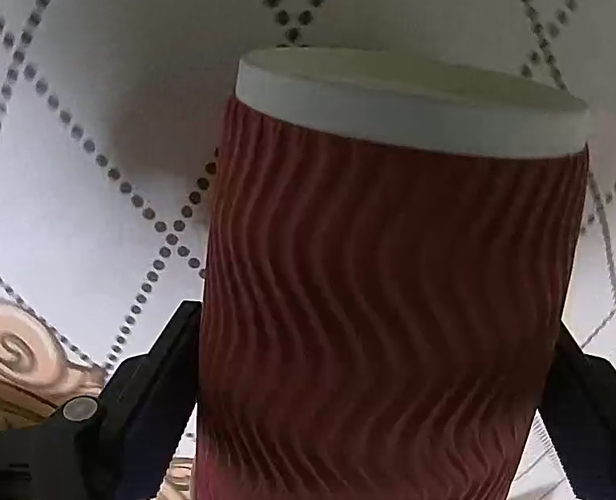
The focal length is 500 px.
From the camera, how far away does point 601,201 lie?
16.1 cm

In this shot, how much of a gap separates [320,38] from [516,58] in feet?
0.191

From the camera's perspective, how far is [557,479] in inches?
9.41

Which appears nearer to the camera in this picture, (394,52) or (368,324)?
(368,324)

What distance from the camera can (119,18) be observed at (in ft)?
0.357

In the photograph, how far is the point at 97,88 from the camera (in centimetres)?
11.8

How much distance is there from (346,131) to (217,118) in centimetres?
7.5

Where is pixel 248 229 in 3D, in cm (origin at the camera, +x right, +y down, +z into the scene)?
(-0.9, -0.3, 7.4)

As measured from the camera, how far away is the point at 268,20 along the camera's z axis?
114 millimetres

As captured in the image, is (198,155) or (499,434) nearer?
(499,434)

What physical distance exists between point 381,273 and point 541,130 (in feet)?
0.100

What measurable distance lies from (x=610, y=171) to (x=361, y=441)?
0.464 feet

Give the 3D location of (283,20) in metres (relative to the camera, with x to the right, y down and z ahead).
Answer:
(-0.007, -0.057, 0.115)

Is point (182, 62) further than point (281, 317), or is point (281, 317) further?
point (182, 62)

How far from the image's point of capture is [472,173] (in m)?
0.062

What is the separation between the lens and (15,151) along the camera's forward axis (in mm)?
125

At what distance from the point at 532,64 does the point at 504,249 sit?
90 millimetres

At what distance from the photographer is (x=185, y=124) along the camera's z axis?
0.128 metres

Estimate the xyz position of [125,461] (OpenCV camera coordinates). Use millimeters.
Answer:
(-31, 36, 73)

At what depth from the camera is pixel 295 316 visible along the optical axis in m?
0.072

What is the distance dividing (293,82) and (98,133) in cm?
8.4
